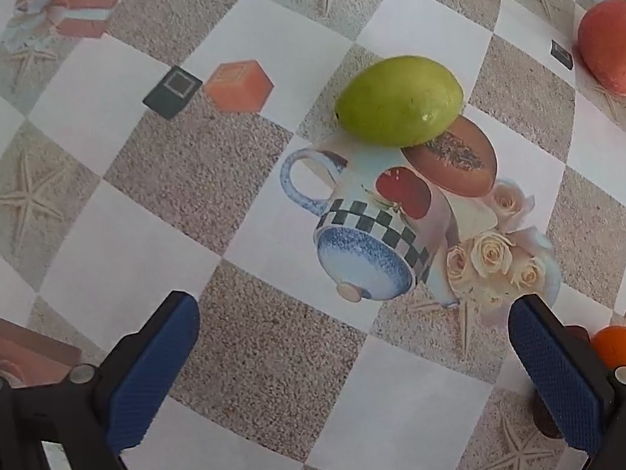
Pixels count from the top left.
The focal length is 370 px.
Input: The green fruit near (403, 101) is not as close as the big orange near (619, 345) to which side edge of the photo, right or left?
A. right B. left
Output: A. right
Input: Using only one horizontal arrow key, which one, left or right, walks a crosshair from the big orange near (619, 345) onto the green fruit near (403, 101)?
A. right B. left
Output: B. left
